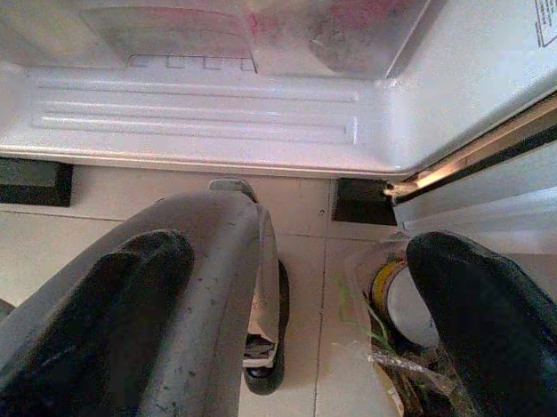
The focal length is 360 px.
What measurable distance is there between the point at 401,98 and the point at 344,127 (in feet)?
0.24

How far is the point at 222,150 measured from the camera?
0.46 m

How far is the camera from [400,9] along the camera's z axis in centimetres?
32.7

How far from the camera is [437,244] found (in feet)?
0.30

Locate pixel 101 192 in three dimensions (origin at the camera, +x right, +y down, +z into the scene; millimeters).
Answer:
(-287, -26, 584)

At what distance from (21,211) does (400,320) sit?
607 mm

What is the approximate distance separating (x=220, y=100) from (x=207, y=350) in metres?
0.41

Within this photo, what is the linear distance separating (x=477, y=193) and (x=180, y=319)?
0.835ft

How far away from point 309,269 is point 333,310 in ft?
0.24

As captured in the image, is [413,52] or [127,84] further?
[127,84]

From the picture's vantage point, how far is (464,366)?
0.257 ft

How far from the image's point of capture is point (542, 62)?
0.623 feet

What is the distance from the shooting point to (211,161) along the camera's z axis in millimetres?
463

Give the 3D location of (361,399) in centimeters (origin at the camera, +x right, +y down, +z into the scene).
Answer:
(13.0, 29.7, 55.8)

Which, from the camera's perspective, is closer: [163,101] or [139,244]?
[139,244]

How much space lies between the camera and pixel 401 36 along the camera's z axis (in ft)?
1.21

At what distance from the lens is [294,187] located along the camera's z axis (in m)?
0.57

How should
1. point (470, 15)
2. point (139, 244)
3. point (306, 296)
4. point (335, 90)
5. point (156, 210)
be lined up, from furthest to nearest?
point (306, 296)
point (335, 90)
point (470, 15)
point (156, 210)
point (139, 244)

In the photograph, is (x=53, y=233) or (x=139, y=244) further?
(x=53, y=233)

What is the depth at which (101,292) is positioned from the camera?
0.07 m

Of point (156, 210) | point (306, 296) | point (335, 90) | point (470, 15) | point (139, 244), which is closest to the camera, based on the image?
point (139, 244)

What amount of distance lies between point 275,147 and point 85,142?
0.26 meters

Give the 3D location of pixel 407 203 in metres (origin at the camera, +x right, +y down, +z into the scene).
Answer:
(0.157, -0.006, 0.436)
